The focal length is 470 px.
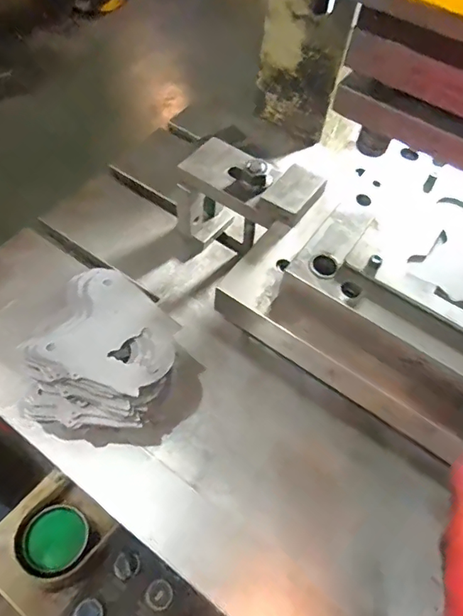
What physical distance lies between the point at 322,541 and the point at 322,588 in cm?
4.4

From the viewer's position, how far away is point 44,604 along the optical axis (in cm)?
52.3

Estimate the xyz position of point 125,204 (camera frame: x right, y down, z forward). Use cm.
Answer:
(-17.5, -17.2, 76.7)

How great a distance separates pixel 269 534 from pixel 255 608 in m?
0.071

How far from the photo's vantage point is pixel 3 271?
2.215ft

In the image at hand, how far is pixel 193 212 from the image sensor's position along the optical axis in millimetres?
676

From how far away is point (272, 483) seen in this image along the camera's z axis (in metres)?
0.561

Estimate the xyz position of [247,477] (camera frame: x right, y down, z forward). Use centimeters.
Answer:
(1.9, 19.9, 56.0)

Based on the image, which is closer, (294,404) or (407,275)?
(407,275)

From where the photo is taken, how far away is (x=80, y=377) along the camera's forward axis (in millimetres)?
485

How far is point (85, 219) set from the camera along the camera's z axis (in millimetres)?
749

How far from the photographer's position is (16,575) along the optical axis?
537 millimetres

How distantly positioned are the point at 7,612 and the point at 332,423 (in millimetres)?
936

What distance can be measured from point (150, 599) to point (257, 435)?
21.5 cm

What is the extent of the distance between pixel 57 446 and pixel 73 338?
0.432ft

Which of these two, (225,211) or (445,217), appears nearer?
(445,217)

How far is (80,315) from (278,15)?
56.8 centimetres

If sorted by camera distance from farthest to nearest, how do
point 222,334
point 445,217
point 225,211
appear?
point 225,211 → point 222,334 → point 445,217

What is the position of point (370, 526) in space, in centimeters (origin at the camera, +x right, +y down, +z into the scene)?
(15.7, 24.6, 53.6)

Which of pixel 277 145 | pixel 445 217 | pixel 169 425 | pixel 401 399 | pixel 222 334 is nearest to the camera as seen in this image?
pixel 401 399

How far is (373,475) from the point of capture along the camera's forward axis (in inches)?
22.50

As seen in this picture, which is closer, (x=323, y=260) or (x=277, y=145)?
(x=323, y=260)

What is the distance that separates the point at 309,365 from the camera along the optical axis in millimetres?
497
